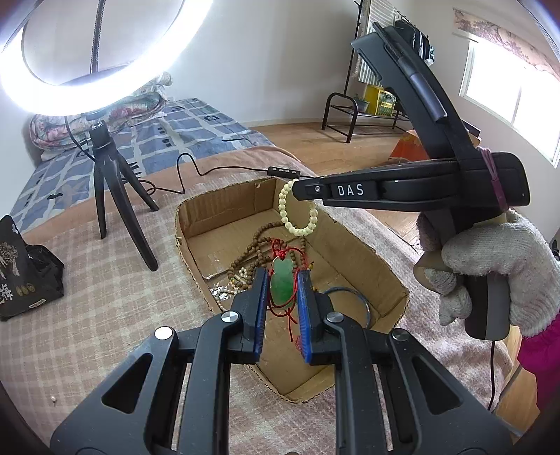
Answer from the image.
Depth to the surface at (214, 96), please.
135.0 cm
Depth to the surface at (249, 187), please.
31.6 cm
Depth to the surface at (145, 78), please.
16.2 cm
Depth to the surface at (225, 214), please.
31.5 cm
Depth to the surface at (299, 92), please.
170.5 cm
Depth to the surface at (212, 348), please.
6.2 cm
I want to know how far the surface at (420, 120) is from the camera.
8.2 cm
How far is the surface at (420, 120) away from the surface at (214, 96)?
163.1 cm
